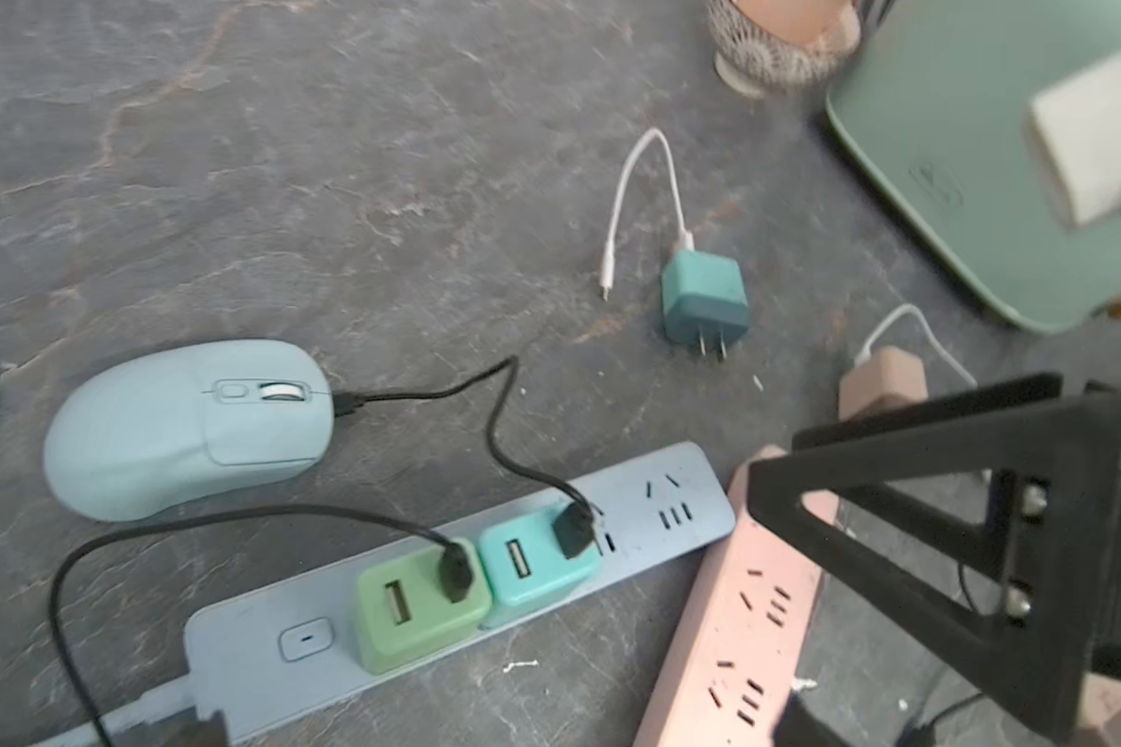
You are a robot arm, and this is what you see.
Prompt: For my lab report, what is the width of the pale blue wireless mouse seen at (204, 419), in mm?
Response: 56 mm

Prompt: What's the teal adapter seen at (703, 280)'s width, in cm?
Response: 4.7 cm

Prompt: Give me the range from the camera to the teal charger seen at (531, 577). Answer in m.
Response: 0.206 m

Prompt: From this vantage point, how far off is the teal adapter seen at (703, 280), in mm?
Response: 350 mm

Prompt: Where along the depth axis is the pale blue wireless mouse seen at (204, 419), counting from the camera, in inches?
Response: 9.5 in

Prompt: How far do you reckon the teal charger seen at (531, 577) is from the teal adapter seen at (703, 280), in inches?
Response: 8.3 in

